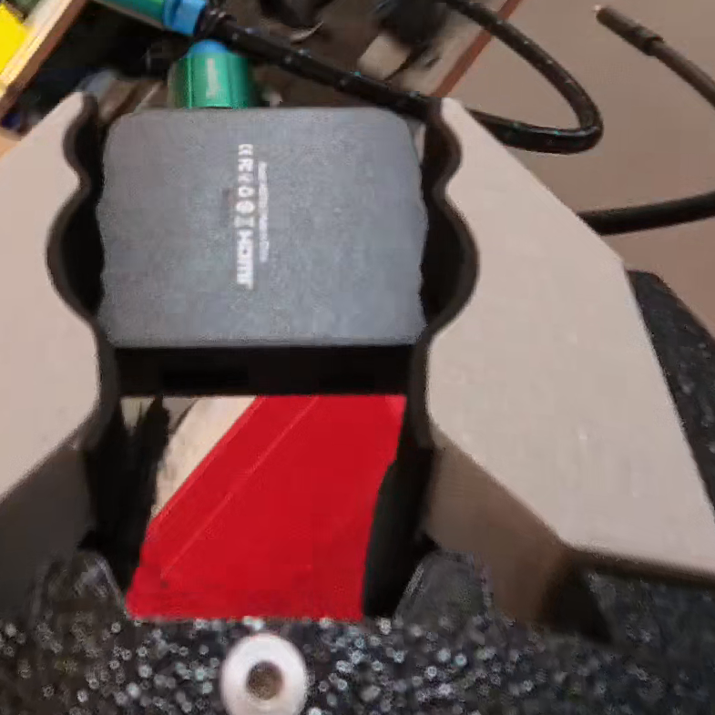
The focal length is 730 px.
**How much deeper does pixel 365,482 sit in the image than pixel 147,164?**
34.8 cm.

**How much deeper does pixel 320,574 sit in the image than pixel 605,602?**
41.2 cm.

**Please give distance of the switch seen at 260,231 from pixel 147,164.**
2.4 cm.

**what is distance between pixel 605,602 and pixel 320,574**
42.7 cm.

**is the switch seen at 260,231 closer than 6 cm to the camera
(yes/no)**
No.

